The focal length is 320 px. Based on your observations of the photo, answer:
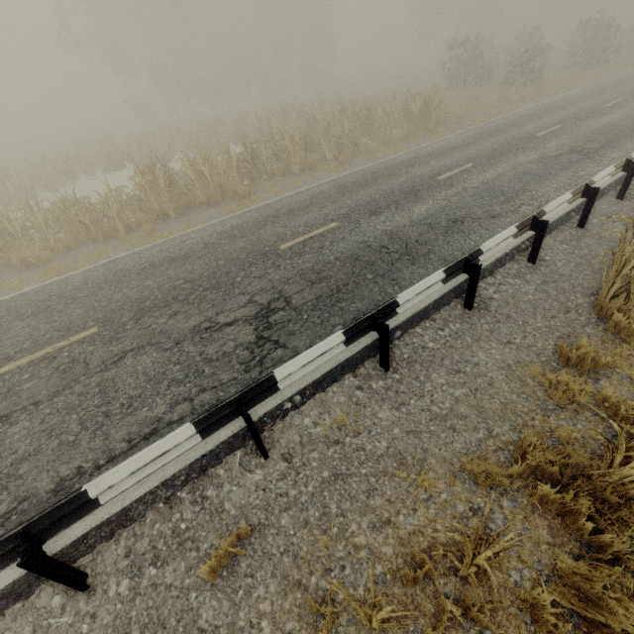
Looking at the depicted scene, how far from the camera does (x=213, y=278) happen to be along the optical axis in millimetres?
6867

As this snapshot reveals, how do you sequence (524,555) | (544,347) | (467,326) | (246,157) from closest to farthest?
(524,555)
(544,347)
(467,326)
(246,157)

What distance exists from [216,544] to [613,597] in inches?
131

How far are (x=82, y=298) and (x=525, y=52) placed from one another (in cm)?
3061

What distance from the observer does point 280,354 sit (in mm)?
4922

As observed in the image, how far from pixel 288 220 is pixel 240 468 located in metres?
6.86

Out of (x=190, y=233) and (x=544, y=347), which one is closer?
(x=544, y=347)

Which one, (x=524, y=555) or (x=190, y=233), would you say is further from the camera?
(x=190, y=233)

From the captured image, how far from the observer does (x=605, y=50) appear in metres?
24.8

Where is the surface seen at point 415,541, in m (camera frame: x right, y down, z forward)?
(0.94, 2.13, 3.01)

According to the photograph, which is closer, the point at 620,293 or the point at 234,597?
the point at 234,597

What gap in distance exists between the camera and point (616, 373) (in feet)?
13.5

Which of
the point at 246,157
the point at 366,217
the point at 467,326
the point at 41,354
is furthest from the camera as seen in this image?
the point at 246,157

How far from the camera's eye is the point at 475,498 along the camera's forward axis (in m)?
3.22

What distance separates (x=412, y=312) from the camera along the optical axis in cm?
534

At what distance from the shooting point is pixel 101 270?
8148 mm

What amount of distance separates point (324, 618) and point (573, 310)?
5416mm

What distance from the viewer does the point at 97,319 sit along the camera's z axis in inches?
245

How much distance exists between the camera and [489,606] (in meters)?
2.46

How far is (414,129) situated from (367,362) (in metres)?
16.1

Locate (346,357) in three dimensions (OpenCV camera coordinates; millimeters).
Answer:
(439, 602, 4758)
